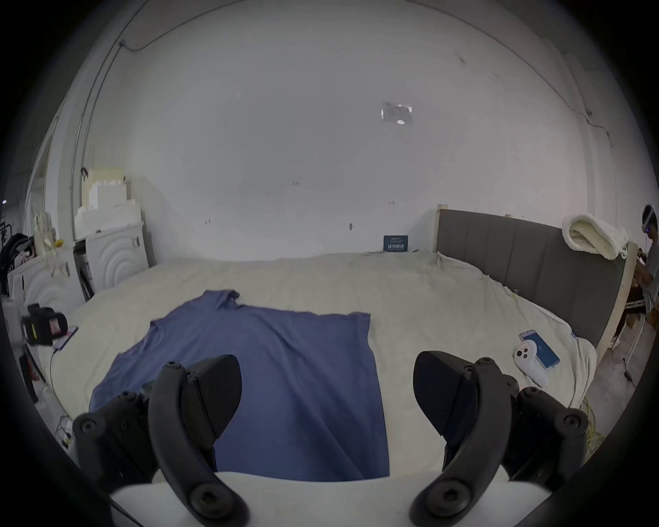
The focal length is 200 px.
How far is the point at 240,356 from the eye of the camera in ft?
1.249

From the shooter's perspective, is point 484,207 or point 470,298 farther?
point 484,207

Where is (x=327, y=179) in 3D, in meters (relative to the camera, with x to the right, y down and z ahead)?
(-0.012, -0.520, 1.132)

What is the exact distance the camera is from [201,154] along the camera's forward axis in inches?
40.35

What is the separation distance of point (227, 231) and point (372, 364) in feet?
3.991

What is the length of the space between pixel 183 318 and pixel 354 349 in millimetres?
525

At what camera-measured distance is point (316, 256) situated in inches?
48.51

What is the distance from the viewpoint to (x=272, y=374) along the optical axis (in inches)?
13.50

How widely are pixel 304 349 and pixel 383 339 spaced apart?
19.5cm

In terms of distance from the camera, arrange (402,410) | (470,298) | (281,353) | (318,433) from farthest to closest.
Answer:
(470,298) > (281,353) > (402,410) > (318,433)

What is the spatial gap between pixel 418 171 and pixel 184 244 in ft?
5.750

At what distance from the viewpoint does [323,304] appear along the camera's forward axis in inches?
24.47

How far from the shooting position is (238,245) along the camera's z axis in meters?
1.222

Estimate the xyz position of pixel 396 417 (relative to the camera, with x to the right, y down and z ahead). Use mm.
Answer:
(112, 256, 248)

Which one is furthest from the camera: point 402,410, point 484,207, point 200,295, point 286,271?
point 484,207

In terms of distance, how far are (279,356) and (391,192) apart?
1140 millimetres

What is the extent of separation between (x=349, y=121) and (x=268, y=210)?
2.534 feet

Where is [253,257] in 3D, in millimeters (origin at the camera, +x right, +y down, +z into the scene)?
(-514, -44, 1250)

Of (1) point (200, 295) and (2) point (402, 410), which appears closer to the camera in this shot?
(2) point (402, 410)

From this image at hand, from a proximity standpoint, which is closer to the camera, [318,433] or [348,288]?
[318,433]

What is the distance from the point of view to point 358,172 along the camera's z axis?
1.124 metres

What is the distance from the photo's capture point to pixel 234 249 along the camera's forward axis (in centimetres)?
123.0

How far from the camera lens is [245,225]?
3.902 ft
